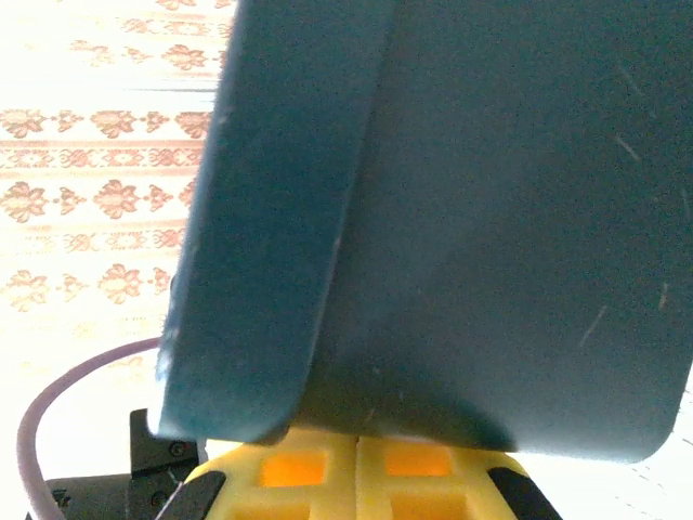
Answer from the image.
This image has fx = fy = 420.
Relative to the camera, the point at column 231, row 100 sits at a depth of 5 centimetres.
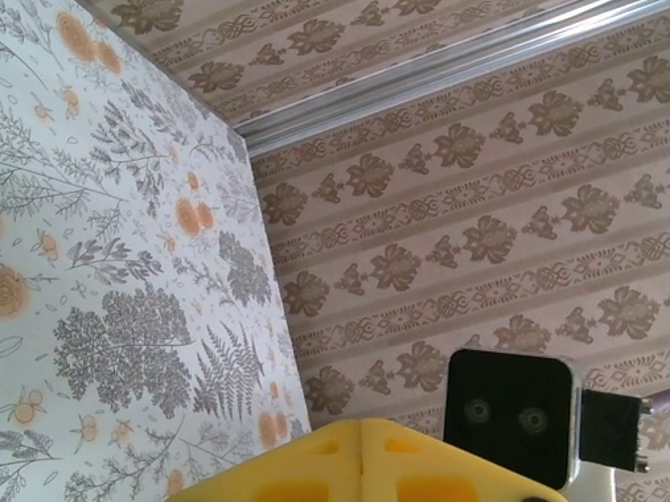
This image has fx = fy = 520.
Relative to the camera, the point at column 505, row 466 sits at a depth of 16 centimetres.
